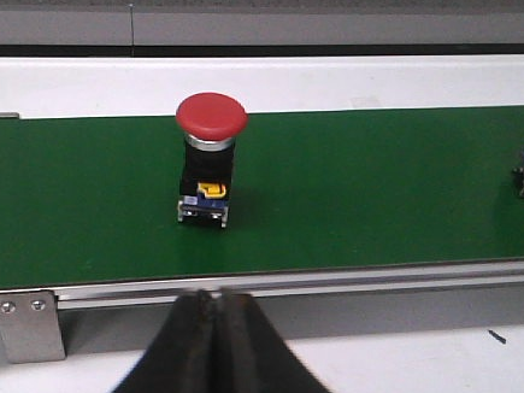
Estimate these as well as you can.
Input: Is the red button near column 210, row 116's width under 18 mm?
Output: No.
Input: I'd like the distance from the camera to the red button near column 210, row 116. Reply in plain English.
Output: Roughly 316 mm.
